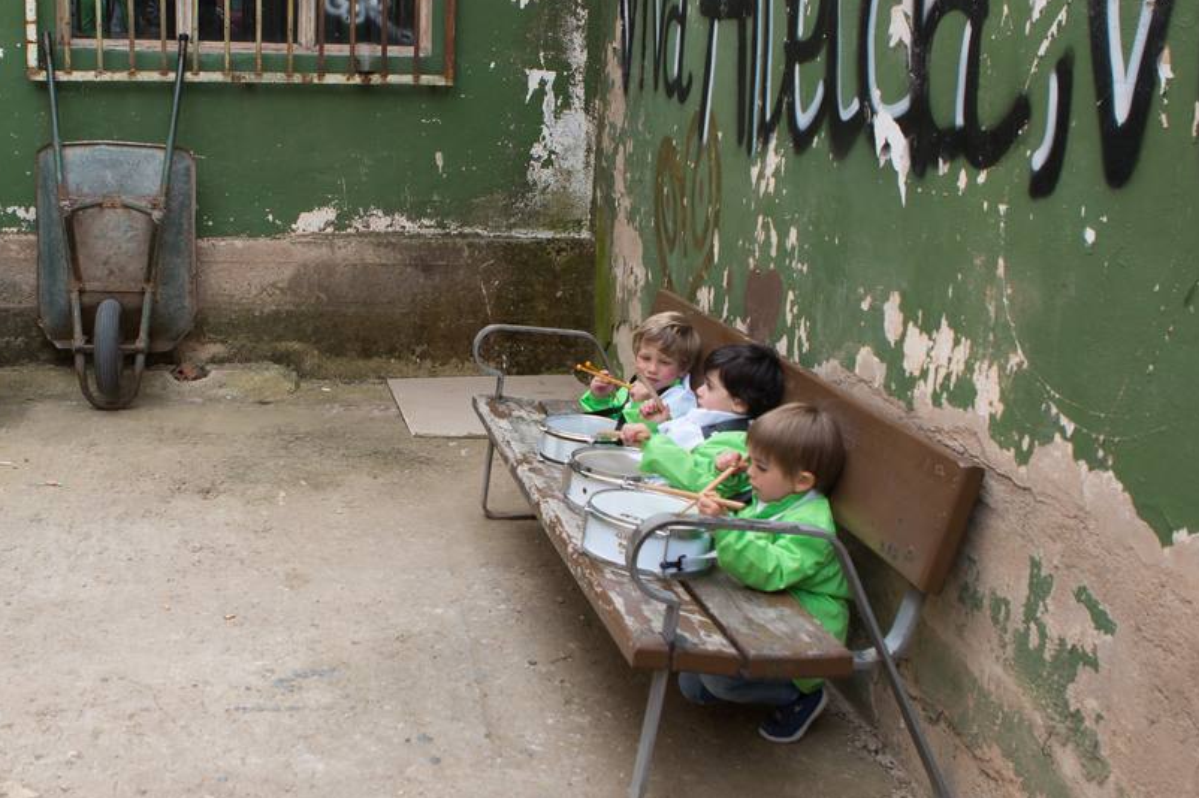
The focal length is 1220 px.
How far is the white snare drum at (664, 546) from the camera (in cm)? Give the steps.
Edges: (582, 526), (711, 537)
Real size ≈ 30.0 cm
Apparent size = √((711 − 582)² + (537 − 526)²) = 129 px
Depth = focal length × real size / apparent size = 1220 × 30.0 / 129 = 283.7 cm
